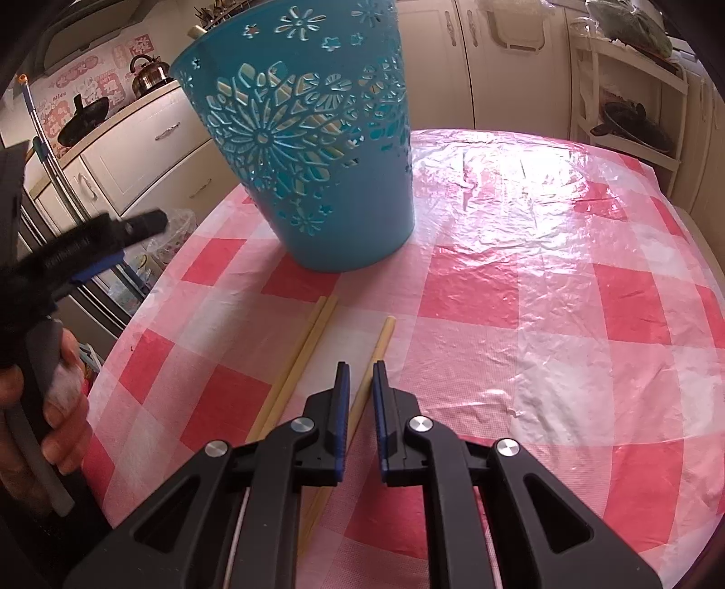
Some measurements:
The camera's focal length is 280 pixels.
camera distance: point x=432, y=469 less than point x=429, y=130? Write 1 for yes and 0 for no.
1

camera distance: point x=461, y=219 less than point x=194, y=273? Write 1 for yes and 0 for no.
1

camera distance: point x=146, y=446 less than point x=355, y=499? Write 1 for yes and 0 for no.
0

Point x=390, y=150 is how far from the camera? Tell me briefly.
Maybe 5.0 in.

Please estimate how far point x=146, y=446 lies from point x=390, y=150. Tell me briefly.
roughly 9.3 in

